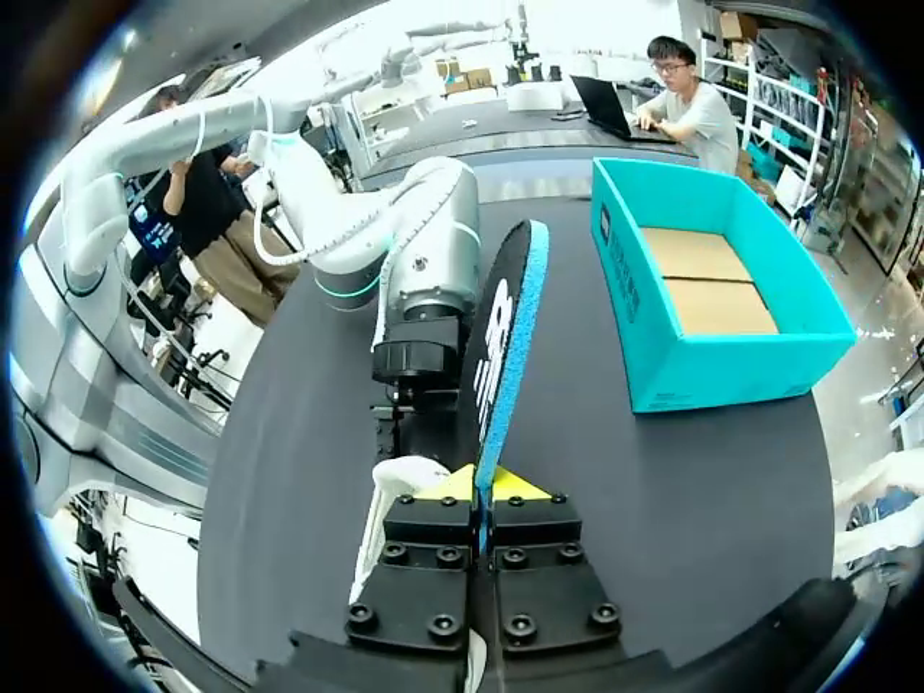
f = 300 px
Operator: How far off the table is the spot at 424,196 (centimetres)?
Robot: Measured up from the table, the spot at 424,196 is at 18.3 centimeters.
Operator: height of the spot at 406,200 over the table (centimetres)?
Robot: The spot at 406,200 is 18.1 centimeters above the table.
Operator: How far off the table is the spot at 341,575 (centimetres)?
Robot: Measured up from the table, the spot at 341,575 is at 0.0 centimeters.
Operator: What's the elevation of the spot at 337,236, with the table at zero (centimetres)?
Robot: The spot at 337,236 is 18.7 centimeters above the table.
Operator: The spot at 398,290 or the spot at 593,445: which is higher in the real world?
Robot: The one that's higher is the spot at 398,290.
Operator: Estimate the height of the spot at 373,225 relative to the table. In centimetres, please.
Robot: Measured up from the table, the spot at 373,225 is at 17.5 centimeters.
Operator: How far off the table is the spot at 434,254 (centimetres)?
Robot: Measured up from the table, the spot at 434,254 is at 14.8 centimeters.
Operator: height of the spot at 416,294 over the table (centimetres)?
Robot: The spot at 416,294 is 12.9 centimeters above the table.
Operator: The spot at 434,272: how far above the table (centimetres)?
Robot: Relative to the table, the height of the spot at 434,272 is 14.0 centimeters.
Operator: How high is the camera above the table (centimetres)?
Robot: The camera is 31.4 centimeters above the table.
